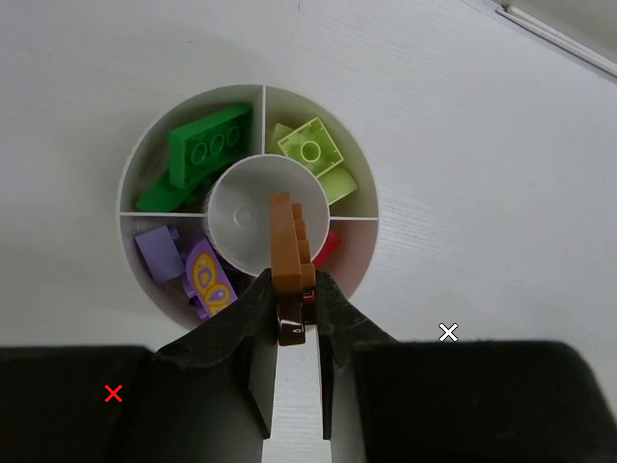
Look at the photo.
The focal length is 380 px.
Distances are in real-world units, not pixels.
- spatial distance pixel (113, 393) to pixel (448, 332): 14.9 inches.
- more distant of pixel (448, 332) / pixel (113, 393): Pixel (448, 332).
